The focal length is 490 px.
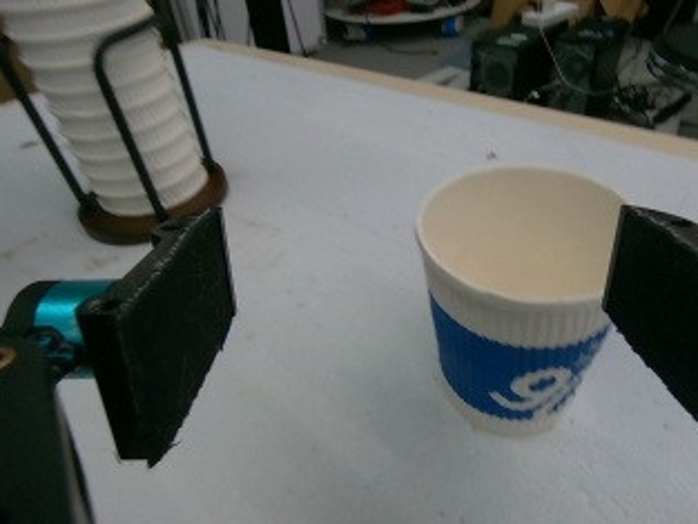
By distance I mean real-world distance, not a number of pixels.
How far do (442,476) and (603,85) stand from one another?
179.8 cm

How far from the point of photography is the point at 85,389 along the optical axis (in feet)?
0.814

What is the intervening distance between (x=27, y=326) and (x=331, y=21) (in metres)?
3.240

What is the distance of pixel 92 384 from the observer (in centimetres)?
25.0

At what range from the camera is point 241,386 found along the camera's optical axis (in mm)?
238

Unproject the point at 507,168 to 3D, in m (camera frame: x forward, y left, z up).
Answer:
(0.188, -0.063, 0.037)

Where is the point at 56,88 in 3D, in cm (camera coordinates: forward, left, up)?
(28.9, 16.8, 10.1)

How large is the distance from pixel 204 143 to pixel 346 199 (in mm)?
115

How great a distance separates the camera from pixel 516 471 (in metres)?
0.189

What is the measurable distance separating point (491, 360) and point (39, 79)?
0.972 feet

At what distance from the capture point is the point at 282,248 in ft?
1.040

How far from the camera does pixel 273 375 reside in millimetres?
240

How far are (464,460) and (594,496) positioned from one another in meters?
0.050

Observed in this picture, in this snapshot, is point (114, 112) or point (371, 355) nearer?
point (371, 355)

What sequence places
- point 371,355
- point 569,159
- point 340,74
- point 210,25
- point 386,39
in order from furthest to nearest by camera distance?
point 386,39, point 210,25, point 340,74, point 569,159, point 371,355

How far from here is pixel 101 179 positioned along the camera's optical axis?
0.329m

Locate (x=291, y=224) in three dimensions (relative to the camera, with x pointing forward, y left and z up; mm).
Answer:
(338, 39, 26)

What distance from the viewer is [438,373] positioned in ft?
0.752

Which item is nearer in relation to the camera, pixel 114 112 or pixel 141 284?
pixel 141 284

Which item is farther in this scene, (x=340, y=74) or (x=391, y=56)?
(x=391, y=56)

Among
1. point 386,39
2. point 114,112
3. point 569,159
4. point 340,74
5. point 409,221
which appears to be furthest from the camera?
point 386,39

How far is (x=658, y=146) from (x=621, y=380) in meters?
0.263

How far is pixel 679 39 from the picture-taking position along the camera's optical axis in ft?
2.881
